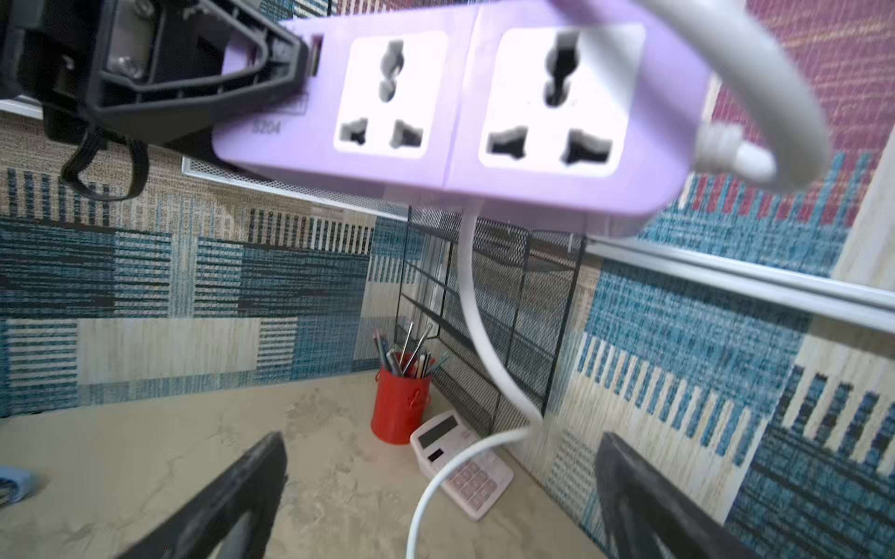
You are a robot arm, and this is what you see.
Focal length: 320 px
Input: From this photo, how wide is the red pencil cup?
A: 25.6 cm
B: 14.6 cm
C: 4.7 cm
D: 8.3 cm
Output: D
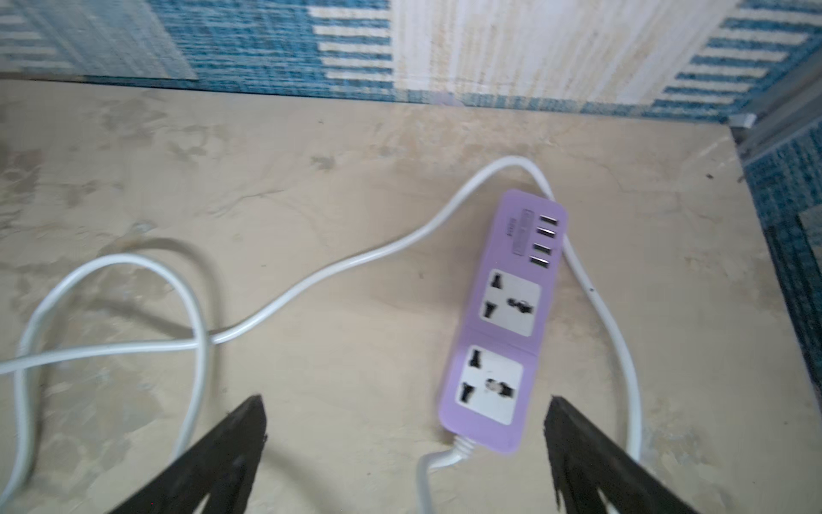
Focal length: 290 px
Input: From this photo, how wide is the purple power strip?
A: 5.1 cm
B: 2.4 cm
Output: A
